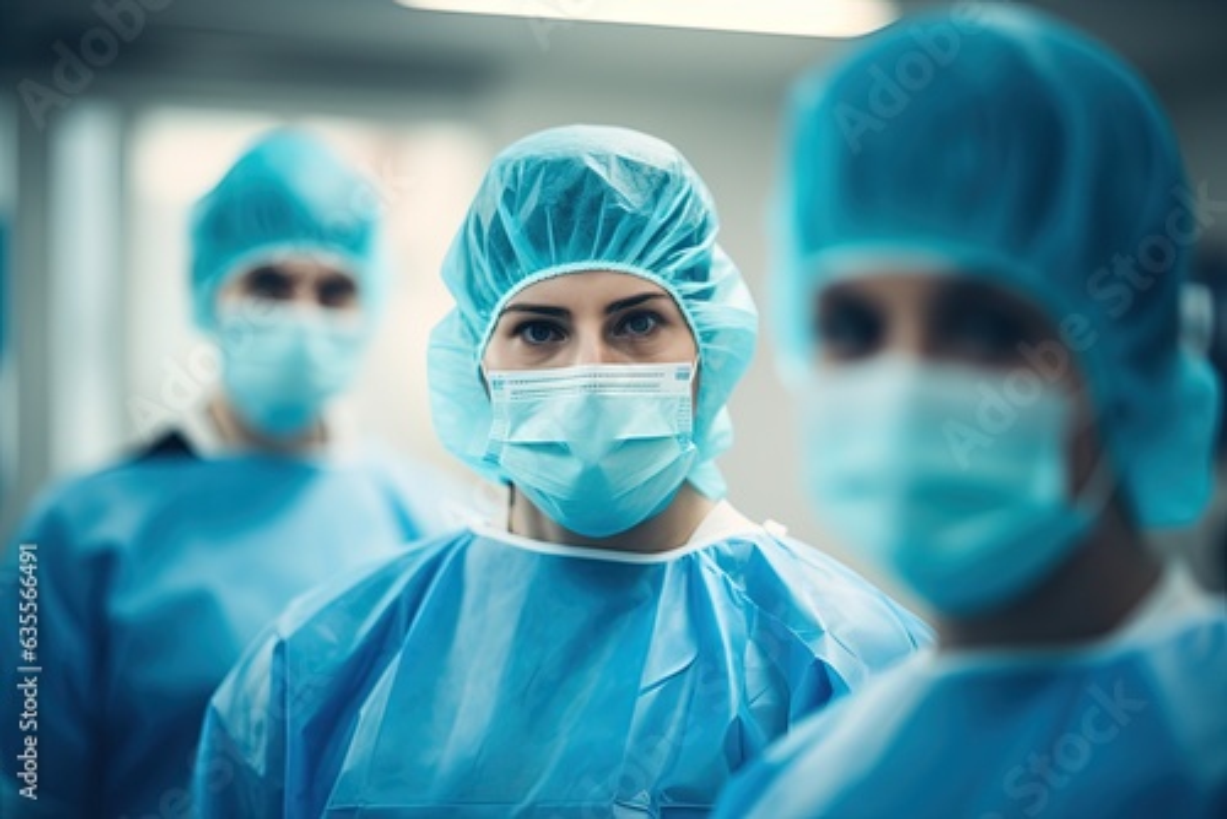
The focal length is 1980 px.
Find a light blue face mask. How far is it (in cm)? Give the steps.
Position in the image: (948, 476)
Endpoints: (808, 410), (1080, 540)
Apparent size = √((1080 − 808)² + (540 − 410)²) = 301 px
Physical size ≈ 13.5 cm
Depth = focal length × physical size / apparent size = 1980 × 13.5 / 301 = 88.8 cm
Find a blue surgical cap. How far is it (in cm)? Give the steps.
Position in the image: (1014, 214)
Endpoints: (842, 62), (1215, 405)
Apparent size = √((1215 − 842)² + (405 − 62)²) = 507 px
Physical size ≈ 22.8 cm
Depth = focal length × physical size / apparent size = 1980 × 22.8 / 507 = 89.0 cm
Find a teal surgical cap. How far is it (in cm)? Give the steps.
Position in the image: (587, 234)
Endpoints: (455, 293), (720, 248)
Apparent size = √((720 − 455)² + (293 − 248)²) = 269 px
Physical size ≈ 17.0 cm
Depth = focal length × physical size / apparent size = 1980 × 17.0 / 269 = 125.1 cm
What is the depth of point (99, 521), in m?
1.677
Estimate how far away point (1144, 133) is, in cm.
89.5
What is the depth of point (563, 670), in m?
1.247
